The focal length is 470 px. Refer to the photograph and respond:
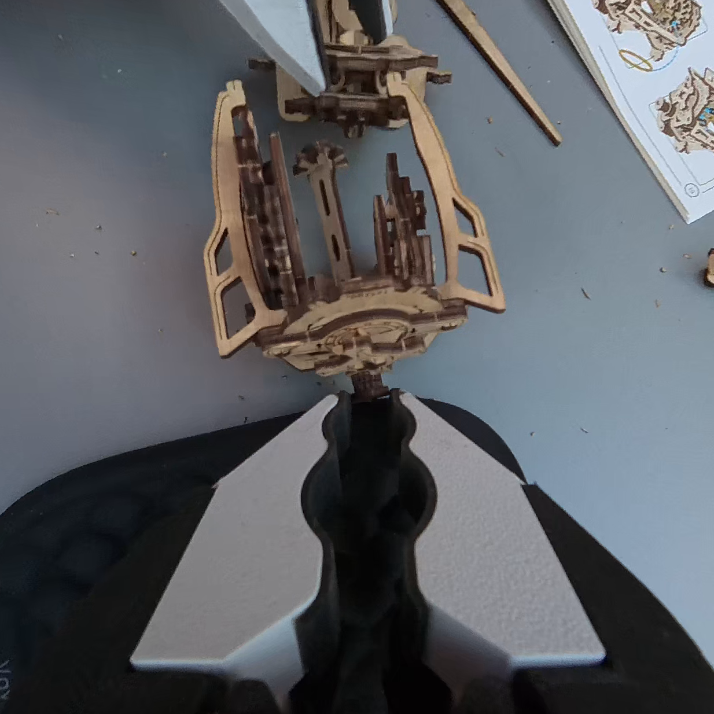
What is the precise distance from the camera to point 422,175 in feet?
0.66

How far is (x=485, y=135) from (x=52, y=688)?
22.3 cm

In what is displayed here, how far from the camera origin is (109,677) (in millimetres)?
57

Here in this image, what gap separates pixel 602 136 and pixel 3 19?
244 millimetres

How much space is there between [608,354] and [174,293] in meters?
0.17

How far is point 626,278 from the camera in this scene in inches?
7.57

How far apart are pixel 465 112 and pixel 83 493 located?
0.668ft

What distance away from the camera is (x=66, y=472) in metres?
0.15

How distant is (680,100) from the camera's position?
217 millimetres

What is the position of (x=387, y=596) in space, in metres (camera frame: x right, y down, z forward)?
(0.010, 0.076, 0.135)

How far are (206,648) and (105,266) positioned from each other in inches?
6.31

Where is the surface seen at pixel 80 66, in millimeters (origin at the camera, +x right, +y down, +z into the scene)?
(-106, -109, 209)

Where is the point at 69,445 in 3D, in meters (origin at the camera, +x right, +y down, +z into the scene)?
(-0.099, 0.033, 0.163)

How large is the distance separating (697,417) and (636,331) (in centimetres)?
4.1

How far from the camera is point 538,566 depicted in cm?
7.1

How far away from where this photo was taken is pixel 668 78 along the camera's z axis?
0.718ft

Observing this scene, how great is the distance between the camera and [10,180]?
0.19m

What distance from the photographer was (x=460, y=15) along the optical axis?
221 mm
